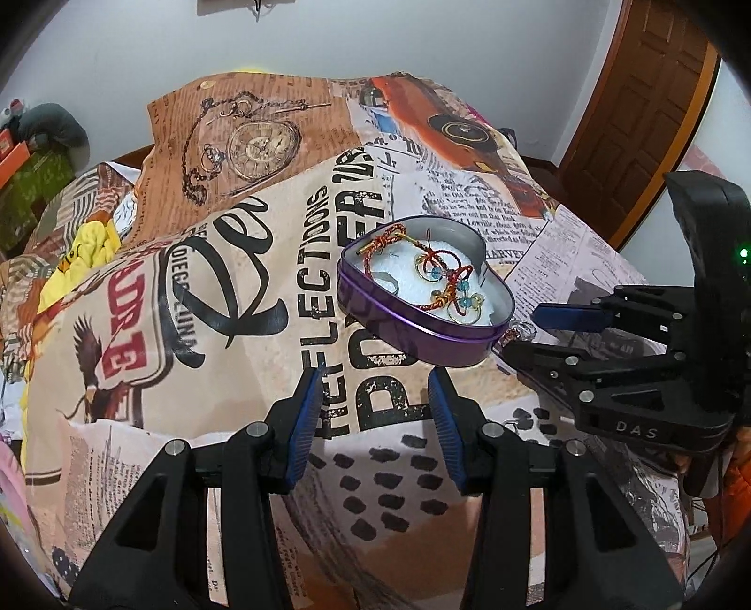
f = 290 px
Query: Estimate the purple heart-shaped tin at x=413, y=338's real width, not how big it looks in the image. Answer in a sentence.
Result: A gripper closing on the purple heart-shaped tin at x=413, y=338 needs an opening of about 99 millimeters.
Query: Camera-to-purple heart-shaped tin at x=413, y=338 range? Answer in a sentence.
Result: The purple heart-shaped tin at x=413, y=338 appears at a camera distance of 149 millimeters.
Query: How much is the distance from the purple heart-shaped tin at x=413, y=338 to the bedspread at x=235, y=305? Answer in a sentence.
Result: The 3D distance between the purple heart-shaped tin at x=413, y=338 and the bedspread at x=235, y=305 comes to 125 millimeters.
